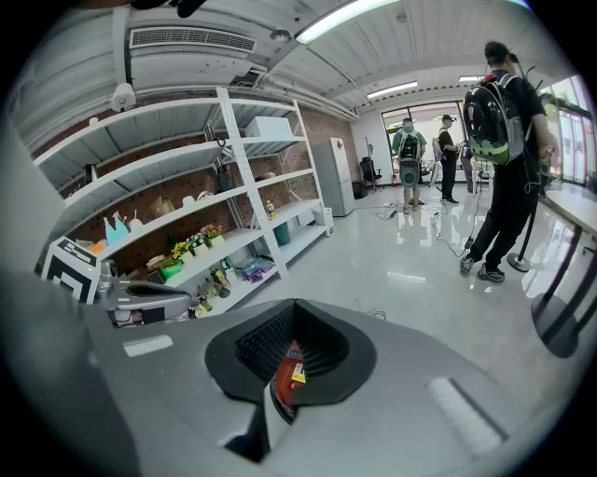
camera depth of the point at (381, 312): 30.9 in
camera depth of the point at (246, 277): 48.9 in
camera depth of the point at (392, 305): 31.5 in
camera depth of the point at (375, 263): 48.2 in
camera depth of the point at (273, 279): 57.2 in
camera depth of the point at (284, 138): 49.9 in
